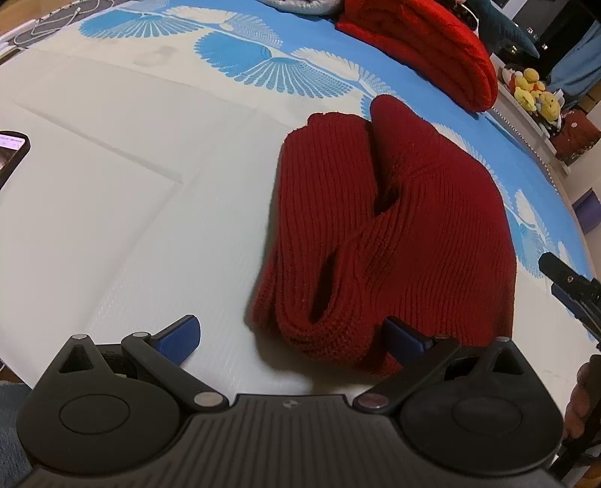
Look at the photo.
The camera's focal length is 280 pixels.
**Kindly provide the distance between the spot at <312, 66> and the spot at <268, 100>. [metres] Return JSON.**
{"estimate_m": 0.187}

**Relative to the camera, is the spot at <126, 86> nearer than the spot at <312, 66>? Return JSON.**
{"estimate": true}

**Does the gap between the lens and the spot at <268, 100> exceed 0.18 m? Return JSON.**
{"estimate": true}

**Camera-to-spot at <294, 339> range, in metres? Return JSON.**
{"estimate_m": 0.150}

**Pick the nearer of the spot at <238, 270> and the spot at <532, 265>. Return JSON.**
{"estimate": "spot at <238, 270>"}

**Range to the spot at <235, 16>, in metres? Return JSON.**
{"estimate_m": 0.473}

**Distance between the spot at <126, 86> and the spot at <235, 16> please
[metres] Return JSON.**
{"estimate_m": 0.407}

